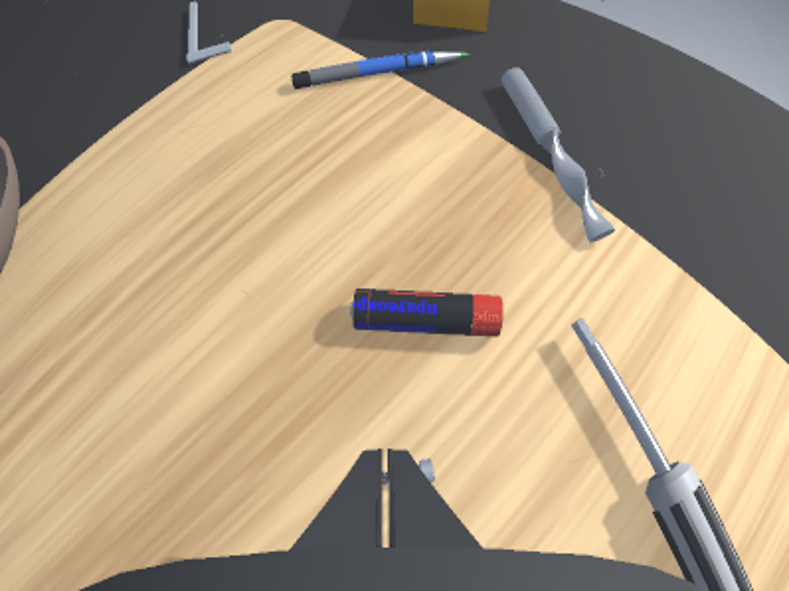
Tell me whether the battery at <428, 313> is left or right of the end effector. right
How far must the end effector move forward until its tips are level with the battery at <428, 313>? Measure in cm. about 6.8 cm
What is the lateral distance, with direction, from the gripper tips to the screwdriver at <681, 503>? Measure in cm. right by 9.3 cm
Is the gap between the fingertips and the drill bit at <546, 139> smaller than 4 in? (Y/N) N
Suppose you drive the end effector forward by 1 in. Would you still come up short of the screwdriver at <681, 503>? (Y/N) N
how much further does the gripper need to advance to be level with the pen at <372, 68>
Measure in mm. about 167 mm
